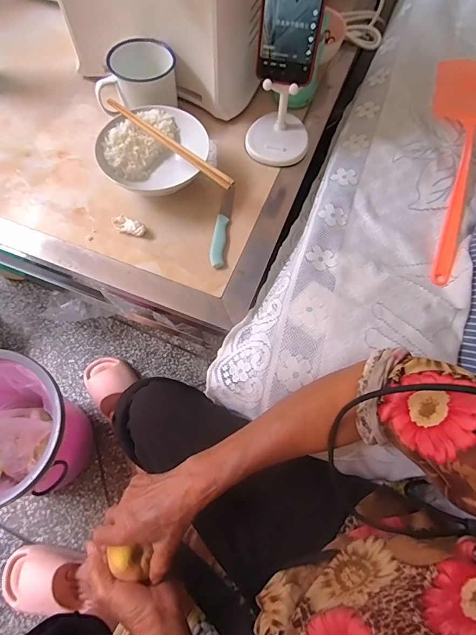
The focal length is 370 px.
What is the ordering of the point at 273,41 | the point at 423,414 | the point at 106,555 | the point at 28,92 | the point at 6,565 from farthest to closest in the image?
the point at 6,565 → the point at 28,92 → the point at 273,41 → the point at 106,555 → the point at 423,414

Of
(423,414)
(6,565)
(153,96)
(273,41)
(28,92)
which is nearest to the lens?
(423,414)

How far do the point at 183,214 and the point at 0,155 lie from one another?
0.306m

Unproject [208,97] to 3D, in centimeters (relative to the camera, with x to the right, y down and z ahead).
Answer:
(-4.8, -35.0, 59.6)

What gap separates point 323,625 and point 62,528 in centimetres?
74.4

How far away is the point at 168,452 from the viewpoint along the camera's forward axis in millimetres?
445

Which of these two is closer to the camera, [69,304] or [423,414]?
[423,414]

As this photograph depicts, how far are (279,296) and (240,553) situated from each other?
30.7 centimetres

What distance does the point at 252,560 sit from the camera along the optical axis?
42.6 cm

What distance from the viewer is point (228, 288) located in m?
0.501

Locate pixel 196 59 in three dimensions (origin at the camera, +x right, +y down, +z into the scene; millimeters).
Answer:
(-62, -380, 551)

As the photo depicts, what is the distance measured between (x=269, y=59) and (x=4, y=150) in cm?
42.2

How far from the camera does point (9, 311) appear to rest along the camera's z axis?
3.426 feet

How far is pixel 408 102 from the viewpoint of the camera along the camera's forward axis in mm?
624

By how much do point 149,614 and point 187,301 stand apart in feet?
1.134

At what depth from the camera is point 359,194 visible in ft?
1.841

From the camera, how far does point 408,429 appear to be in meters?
0.316

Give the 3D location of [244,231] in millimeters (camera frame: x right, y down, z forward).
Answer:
(9, -123, 535)

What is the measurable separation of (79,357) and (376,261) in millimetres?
808

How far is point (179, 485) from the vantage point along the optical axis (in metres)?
0.395

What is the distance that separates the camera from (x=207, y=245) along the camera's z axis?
528mm

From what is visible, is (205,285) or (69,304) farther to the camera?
(69,304)

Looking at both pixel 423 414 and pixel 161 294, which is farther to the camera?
pixel 161 294
